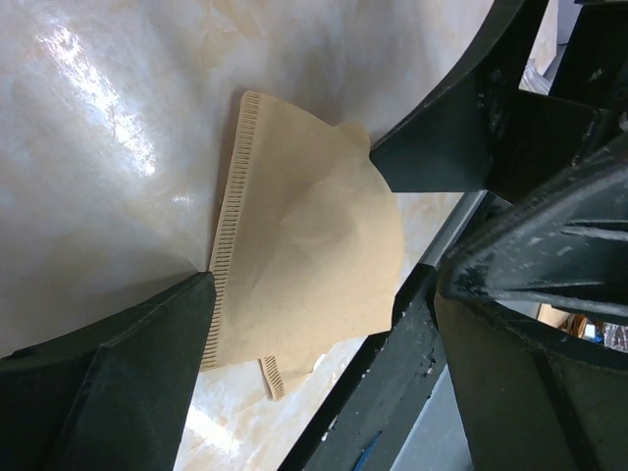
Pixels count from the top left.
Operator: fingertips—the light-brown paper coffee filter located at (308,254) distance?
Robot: 0.032 m
